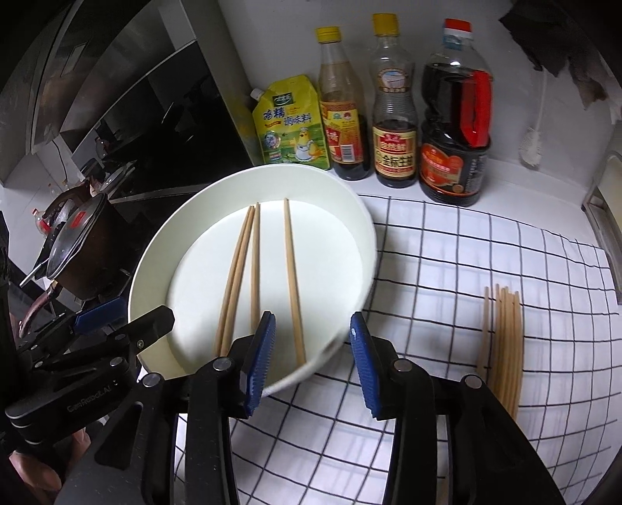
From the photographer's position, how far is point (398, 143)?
0.889 ft

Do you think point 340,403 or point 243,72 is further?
point 243,72

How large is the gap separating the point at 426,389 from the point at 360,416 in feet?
0.520

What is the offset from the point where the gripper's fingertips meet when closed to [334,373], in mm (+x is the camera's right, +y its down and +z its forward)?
(20, 69, 86)

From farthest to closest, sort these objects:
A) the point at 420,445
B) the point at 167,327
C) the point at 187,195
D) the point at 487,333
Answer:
the point at 187,195, the point at 487,333, the point at 167,327, the point at 420,445

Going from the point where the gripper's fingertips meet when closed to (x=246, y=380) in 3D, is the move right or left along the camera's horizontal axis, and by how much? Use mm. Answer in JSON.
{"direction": "left", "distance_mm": 24}

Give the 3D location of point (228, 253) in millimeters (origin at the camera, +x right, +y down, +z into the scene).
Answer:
(-111, -16, 303)

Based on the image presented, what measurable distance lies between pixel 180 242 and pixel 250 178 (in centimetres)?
13.8

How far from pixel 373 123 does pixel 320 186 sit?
126 mm

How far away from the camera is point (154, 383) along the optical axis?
0.062 metres

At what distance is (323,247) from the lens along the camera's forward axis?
10.74 inches

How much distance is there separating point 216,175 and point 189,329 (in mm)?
324

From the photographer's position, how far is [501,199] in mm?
285

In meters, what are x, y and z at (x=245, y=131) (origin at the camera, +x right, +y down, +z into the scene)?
(-0.115, -0.230, 0.352)

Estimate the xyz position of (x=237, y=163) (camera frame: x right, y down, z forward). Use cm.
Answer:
(-13.8, -18.7, 39.5)

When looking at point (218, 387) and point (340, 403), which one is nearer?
point (218, 387)

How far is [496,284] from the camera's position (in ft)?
0.715

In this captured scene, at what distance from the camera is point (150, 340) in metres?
0.115

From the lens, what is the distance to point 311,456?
6.73 inches

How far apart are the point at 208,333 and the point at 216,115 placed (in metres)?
0.330

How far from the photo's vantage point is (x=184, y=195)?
19.31 inches

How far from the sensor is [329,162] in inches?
15.34

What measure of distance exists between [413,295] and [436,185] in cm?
16.0

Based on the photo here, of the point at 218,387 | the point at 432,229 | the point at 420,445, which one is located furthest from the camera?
the point at 432,229

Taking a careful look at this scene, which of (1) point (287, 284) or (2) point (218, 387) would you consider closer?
(2) point (218, 387)

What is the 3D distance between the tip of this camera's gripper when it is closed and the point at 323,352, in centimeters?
3.1

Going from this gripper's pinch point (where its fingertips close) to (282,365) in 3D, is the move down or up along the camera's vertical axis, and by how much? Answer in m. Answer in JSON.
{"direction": "down", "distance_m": 0.056}
